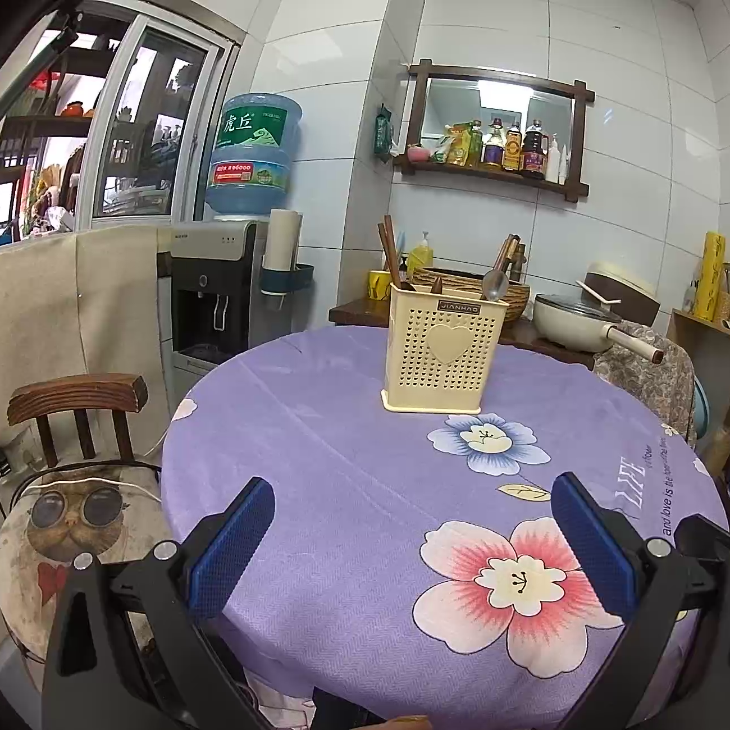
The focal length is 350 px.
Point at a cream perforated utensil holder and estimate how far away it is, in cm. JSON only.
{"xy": [441, 338], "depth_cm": 40.9}
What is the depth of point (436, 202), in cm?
125.6
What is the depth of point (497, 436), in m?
0.411
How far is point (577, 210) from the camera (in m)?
1.143
